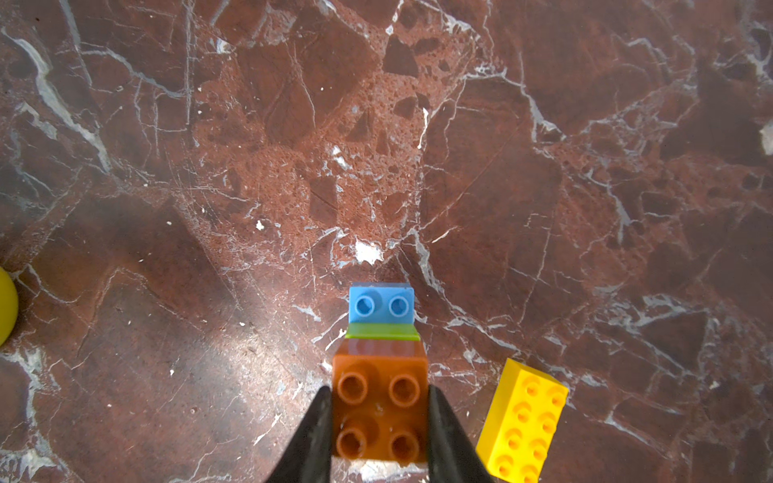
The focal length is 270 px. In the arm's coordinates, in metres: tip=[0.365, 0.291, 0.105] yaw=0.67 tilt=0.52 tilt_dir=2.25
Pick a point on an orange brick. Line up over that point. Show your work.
Orange brick: pixel (379, 401)
Going straight down, the gripper lands at: (379, 398)
Offset right in the picture ≈ 0.000 m
Offset up in the picture ≈ 0.004 m
Picture right, in the arm's axes = (cos(yaw), sin(yaw)) = (cos(0.67), sin(0.67)) = (0.784, 0.621)
Picture up, in the arm's axes = (-sin(yaw), cos(yaw)) = (-0.621, 0.784)
Move = offset right × picture right + offset up × picture up = 0.000 × (0.784, 0.621) + 0.004 × (-0.621, 0.784) = (-0.002, 0.003) m
New position = tip + move = (0.365, 0.291) + (-0.002, 0.003) = (0.363, 0.294) m
Length of the move = √((-0.002)² + 0.003²) = 0.004 m
Lined up before the move (within 0.02 m)? 0.004 < 0.02, so yes
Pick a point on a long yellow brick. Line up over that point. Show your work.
Long yellow brick: pixel (522, 418)
Going straight down, the gripper lands at: (379, 398)
Offset right in the picture ≈ 0.088 m
Offset up in the picture ≈ -0.045 m
Picture right, in the arm's axes = (cos(yaw), sin(yaw)) = (cos(0.67), sin(0.67)) = (0.784, 0.621)
Picture up, in the arm's axes = (-sin(yaw), cos(yaw)) = (-0.621, 0.784)
Move = offset right × picture right + offset up × picture up = 0.088 × (0.784, 0.621) + (-0.045) × (-0.621, 0.784) = (0.097, 0.019) m
New position = tip + move = (0.365, 0.291) + (0.097, 0.019) = (0.462, 0.310) m
Length of the move = √(0.097² + 0.019²) = 0.099 m
Lined up before the move (within 0.02 m)? 0.099 ≥ 0.02, so no
